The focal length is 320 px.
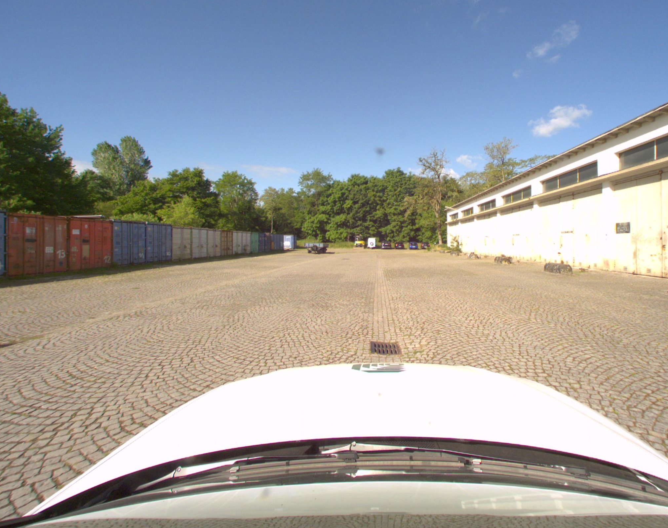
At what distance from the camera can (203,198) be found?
2316 inches

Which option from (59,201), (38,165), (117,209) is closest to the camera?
(38,165)

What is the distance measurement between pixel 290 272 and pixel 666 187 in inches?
608

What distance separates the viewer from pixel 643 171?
1000 centimetres

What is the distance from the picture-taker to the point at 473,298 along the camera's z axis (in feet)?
25.8

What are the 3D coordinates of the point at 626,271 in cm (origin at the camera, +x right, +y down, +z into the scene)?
(1141, 31, 1121)

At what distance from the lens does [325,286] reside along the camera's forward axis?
36.5 feet

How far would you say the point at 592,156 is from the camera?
41.3 ft

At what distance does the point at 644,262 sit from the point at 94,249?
2438 cm

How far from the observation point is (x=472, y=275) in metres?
12.7

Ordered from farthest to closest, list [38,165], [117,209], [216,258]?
[117,209] > [38,165] > [216,258]

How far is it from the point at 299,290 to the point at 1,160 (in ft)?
111

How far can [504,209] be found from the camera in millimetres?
22708

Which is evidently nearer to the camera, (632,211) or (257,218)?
(632,211)

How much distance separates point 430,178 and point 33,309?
1936 inches

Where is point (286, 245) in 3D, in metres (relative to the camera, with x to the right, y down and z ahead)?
(-8.21, -3.36, 59.55)

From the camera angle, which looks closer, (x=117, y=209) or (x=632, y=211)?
(x=632, y=211)

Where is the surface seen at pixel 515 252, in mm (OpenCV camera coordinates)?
(12827, -797, 21113)

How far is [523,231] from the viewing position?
19.8m

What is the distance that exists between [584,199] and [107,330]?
58.0 ft

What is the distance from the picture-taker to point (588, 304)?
21.0ft

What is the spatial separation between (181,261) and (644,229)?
26347mm

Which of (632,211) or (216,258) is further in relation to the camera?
(216,258)
